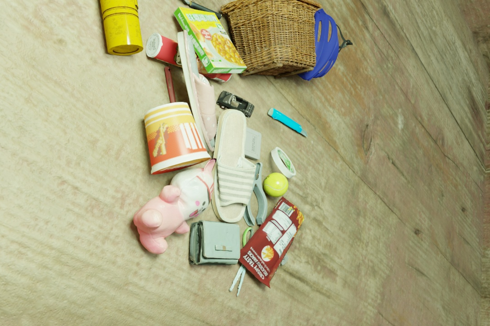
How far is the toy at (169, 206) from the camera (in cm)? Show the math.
Edges: (138, 234), (216, 160)
Physical size parallel to the image plane ≈ 22.0 cm
Size in pixels = √((216 − 138)² + (234 − 160)²) = 108 px
Focal length ≈ 420 px
Depth = focal length × physical size ÷ size in pixels = 420 × 22.0 ÷ 108 = 85.6 cm
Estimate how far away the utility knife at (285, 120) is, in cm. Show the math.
Edges: (268, 110), (306, 133)
Physical size parallel to the image plane ≈ 12.9 cm
Size in pixels = √((306 − 268)² + (133 − 110)²) = 44 px
Depth = focal length × physical size ÷ size in pixels = 420 × 12.9 ÷ 44 = 123.1 cm
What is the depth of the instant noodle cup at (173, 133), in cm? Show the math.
Edges: (162, 104), (180, 169)
Physical size parallel to the image plane ≈ 13.8 cm
Size in pixels = √((180 − 162)² + (169 − 104)²) = 67 px
Depth = focal length × physical size ÷ size in pixels = 420 × 13.8 ÷ 67 = 86.5 cm
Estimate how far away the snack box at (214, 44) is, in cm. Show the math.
Edges: (175, 10), (246, 68)
Physical size parallel to the image plane ≈ 21.4 cm
Size in pixels = √((246 − 175)² + (68 − 10)²) = 92 px
Depth = focal length × physical size ÷ size in pixels = 420 × 21.4 ÷ 92 = 97.7 cm
